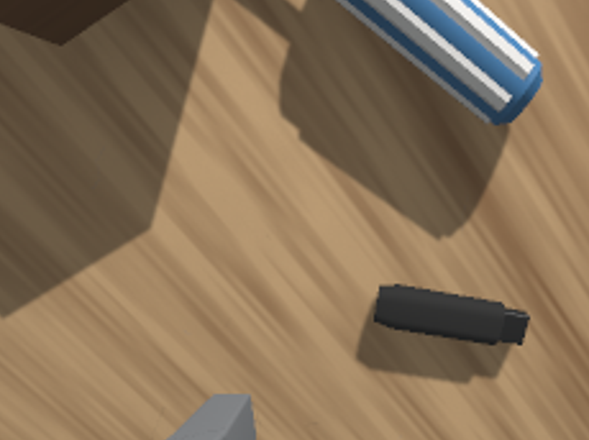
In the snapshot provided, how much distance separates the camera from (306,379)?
6.05 inches

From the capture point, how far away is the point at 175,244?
6.20 inches

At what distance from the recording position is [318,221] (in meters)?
0.15

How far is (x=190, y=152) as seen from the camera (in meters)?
0.15

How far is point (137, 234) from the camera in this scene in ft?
0.52

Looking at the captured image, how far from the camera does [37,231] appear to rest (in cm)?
16.6

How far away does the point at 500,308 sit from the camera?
12.9 centimetres

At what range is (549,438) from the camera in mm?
137

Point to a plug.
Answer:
(449, 315)
